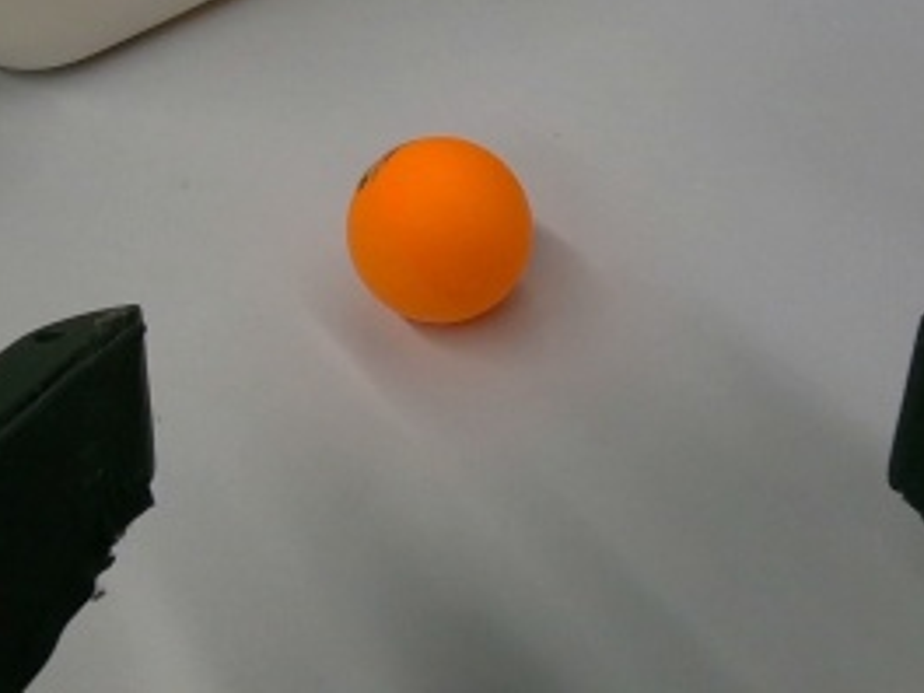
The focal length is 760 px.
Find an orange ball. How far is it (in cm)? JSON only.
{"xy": [442, 211], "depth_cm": 15.1}
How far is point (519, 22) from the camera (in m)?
0.248
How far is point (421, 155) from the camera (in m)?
0.156
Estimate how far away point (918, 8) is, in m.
0.232
